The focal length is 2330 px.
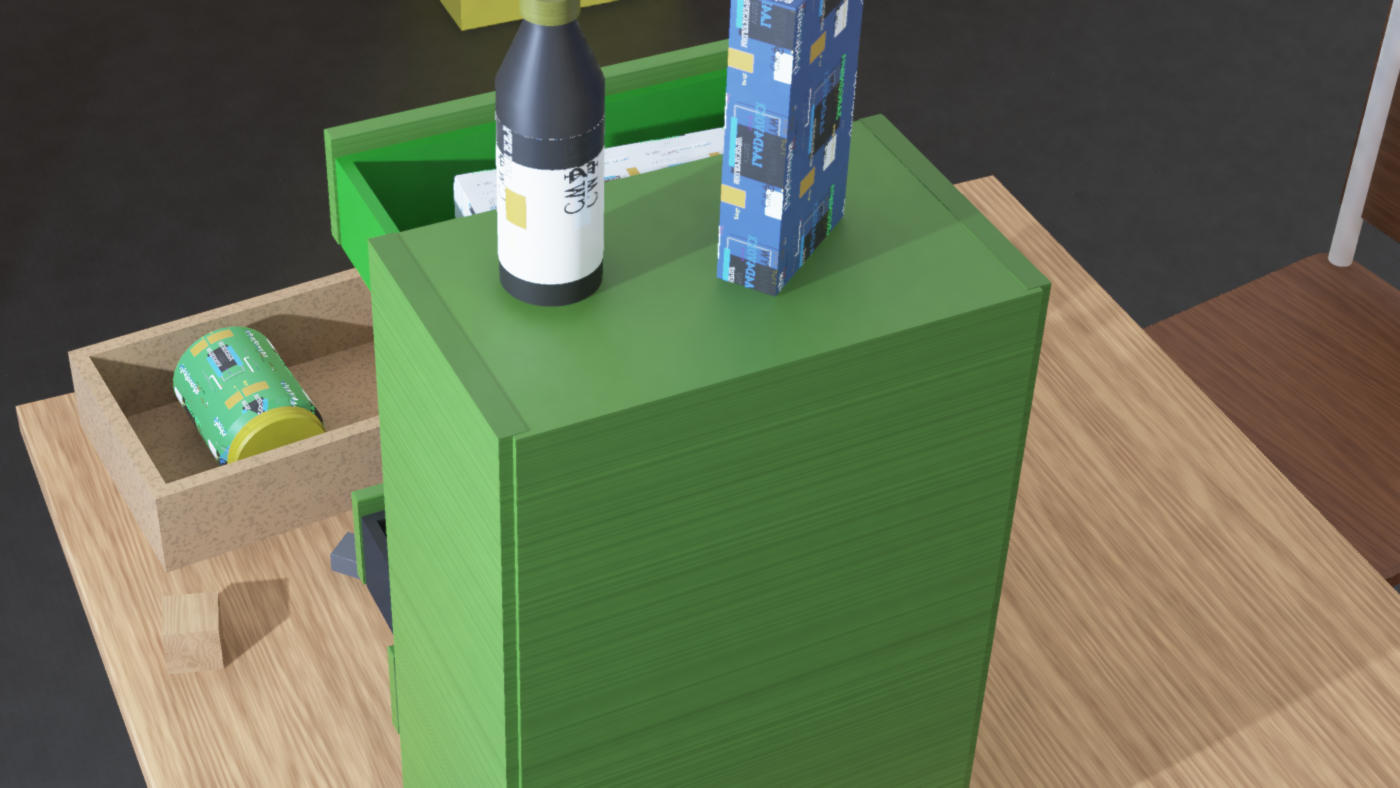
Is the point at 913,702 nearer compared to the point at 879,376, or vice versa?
the point at 879,376

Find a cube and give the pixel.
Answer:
[192, 632]

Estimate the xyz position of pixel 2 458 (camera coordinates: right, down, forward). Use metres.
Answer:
(-0.927, 0.086, 3.095)

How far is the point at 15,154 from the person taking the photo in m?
3.655

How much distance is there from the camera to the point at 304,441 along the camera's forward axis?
5.859 feet

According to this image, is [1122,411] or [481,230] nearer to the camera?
[481,230]

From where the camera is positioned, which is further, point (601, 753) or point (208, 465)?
point (208, 465)

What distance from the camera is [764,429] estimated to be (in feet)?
4.010

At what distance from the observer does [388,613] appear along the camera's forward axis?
5.160 feet

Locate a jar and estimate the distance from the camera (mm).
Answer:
(242, 395), 1806 mm

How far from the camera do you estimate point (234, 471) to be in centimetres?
175.6

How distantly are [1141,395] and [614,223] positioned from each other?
0.821 metres

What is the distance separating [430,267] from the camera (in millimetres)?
1253

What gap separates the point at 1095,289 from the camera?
2.105m

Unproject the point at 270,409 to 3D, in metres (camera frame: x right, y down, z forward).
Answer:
(-0.332, 0.012, 1.798)

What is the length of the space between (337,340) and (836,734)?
0.735m

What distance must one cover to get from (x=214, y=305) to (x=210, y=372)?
1.573m

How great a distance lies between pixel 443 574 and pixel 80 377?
64.9cm

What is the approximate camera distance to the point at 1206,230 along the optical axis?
3.612m
